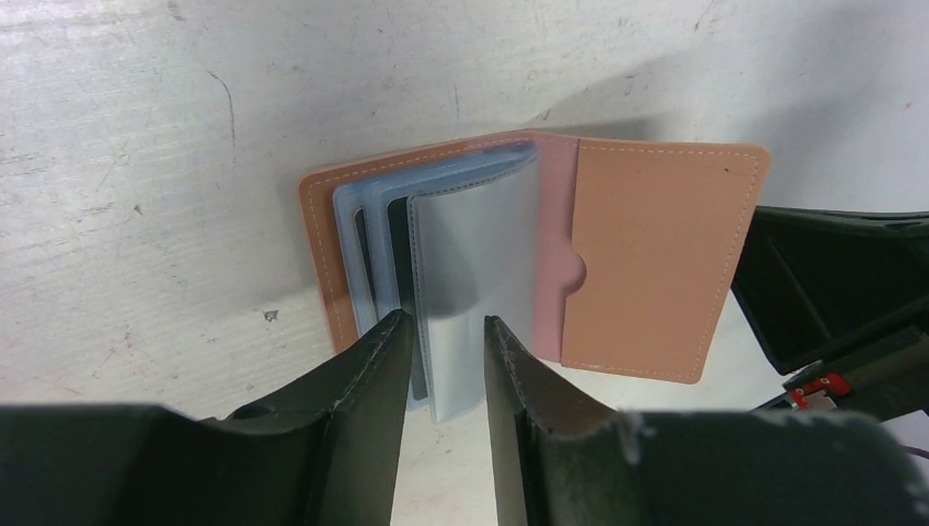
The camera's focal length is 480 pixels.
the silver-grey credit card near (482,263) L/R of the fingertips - right
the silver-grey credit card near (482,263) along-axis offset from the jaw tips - 2 cm
